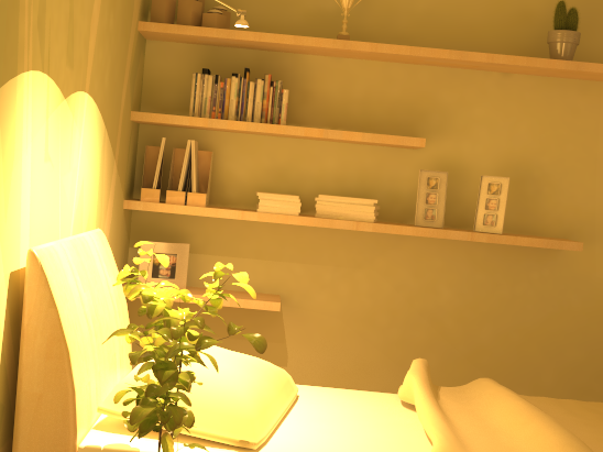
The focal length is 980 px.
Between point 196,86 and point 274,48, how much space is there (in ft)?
1.39

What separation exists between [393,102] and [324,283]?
0.93 m

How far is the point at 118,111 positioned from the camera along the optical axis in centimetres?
402

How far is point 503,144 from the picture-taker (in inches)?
186

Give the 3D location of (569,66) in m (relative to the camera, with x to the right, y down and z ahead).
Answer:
(1.19, -0.71, 4.42)

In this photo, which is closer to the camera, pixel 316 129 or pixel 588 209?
pixel 316 129

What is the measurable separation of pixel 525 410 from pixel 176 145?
7.51 feet

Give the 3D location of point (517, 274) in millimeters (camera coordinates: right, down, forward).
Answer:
(1043, 235, 4764)

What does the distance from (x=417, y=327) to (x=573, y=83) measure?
1.38m

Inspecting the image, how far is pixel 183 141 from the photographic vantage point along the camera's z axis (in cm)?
468

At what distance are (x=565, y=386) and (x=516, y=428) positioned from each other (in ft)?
6.37

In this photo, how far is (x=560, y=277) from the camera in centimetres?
477

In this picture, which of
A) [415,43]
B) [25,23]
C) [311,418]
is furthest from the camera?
[415,43]

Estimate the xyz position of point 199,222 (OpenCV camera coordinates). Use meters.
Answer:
(-0.49, -0.02, 4.70)

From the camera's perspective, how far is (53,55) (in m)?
2.78

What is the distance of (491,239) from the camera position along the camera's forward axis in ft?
14.6

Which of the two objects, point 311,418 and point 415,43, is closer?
point 311,418

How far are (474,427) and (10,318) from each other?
4.76 feet

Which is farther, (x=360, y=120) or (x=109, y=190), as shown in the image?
(x=360, y=120)

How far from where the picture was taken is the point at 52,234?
2.97 m

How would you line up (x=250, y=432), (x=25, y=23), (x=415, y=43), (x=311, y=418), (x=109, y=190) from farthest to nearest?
(x=415, y=43)
(x=109, y=190)
(x=311, y=418)
(x=250, y=432)
(x=25, y=23)

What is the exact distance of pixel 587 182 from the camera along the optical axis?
475 cm

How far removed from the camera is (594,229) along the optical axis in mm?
4765
